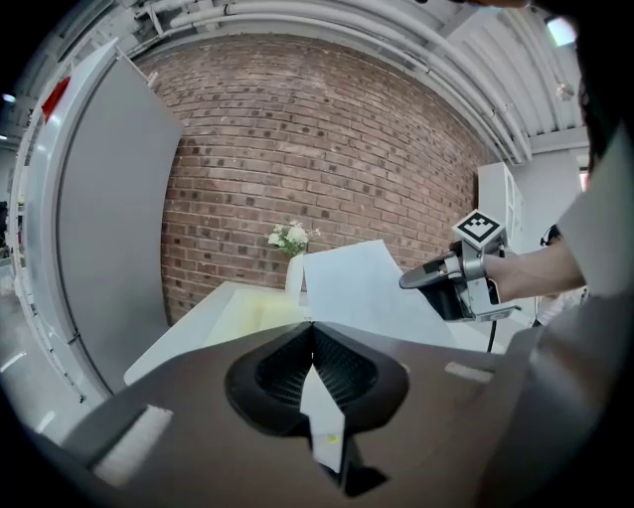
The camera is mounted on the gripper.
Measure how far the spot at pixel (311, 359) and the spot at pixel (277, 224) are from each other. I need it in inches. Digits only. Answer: 26.0
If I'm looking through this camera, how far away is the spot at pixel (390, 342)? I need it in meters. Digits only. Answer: 0.075
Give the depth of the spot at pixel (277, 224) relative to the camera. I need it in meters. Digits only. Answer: 0.697
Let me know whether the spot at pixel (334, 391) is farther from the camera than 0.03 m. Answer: Yes.
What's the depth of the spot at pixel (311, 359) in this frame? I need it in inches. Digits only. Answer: 4.1
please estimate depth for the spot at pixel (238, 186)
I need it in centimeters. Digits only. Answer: 63.2
